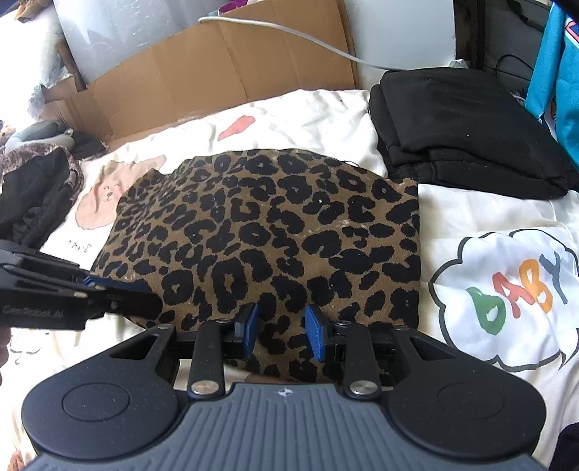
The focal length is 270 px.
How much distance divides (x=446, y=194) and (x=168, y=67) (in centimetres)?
64.1

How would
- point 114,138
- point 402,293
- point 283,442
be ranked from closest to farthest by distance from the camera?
1. point 283,442
2. point 402,293
3. point 114,138

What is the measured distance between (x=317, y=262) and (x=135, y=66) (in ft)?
2.359

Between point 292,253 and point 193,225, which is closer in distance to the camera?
point 292,253

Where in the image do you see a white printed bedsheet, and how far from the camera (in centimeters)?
(470, 232), 20.1 centimeters

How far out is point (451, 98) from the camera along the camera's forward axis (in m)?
0.275

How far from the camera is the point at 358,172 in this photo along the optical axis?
235 mm

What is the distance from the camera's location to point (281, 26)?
14.20 inches

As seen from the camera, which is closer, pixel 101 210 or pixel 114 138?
pixel 101 210

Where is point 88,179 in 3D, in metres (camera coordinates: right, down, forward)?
(-0.457, -0.159, 0.490)

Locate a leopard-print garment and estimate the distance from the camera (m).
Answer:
(282,225), 0.210 m

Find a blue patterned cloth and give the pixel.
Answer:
(557, 73)

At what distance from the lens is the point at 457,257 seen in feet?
0.595

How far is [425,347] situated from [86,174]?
73.5 cm

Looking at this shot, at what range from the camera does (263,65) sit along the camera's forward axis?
44.9cm

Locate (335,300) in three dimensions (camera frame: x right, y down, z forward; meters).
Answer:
(0.031, 0.034, 0.172)

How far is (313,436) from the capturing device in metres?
0.043

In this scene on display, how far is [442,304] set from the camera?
16.5 centimetres

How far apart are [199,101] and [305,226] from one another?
1.738ft

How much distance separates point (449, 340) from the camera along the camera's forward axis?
0.484 ft
